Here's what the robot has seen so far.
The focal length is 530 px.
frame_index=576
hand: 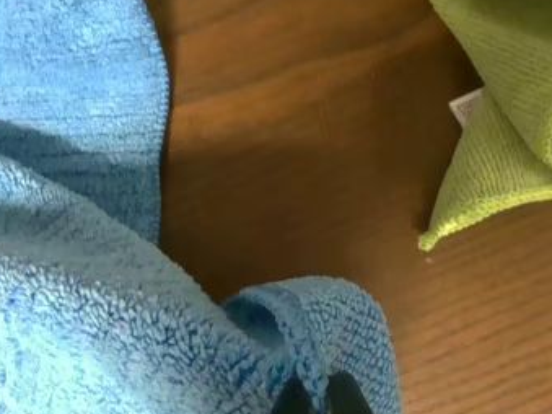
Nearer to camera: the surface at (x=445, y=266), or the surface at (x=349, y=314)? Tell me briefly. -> Going with the surface at (x=349, y=314).
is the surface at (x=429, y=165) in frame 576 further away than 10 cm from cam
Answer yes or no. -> yes
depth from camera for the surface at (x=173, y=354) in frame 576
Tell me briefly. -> 13.3 cm from the camera.
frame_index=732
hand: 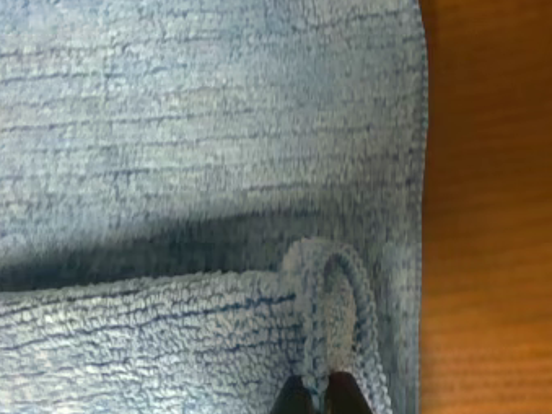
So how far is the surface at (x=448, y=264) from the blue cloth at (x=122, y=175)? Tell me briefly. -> roughly 9.6 cm
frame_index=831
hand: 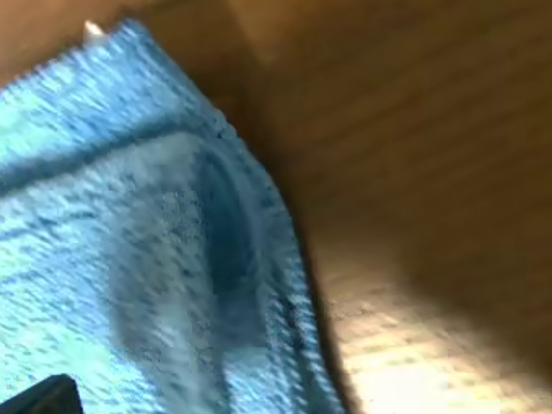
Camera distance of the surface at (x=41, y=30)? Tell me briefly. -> Estimated at 12.8 cm.
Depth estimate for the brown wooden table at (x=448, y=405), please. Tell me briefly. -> 10.1 cm.
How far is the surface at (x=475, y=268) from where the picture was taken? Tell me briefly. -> Approximately 9.5 cm.
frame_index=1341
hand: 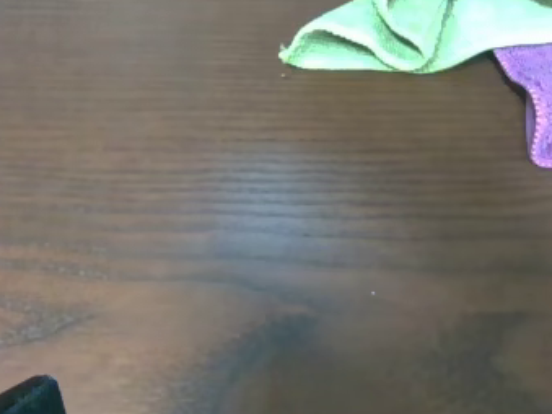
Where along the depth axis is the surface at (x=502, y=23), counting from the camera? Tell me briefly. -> The surface at (x=502, y=23) sits about 23.7 cm away.
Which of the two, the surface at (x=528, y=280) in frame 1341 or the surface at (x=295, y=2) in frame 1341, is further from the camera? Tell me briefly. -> My answer is the surface at (x=295, y=2) in frame 1341.
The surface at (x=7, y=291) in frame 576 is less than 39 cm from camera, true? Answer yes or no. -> yes
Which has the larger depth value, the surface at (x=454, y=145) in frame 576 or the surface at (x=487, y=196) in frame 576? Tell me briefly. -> The surface at (x=454, y=145) in frame 576 is the farther one.
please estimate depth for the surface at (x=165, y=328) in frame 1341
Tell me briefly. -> I'd estimate 18.8 cm.
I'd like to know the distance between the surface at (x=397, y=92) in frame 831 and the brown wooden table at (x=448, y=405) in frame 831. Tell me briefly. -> It's about 6.1 cm.
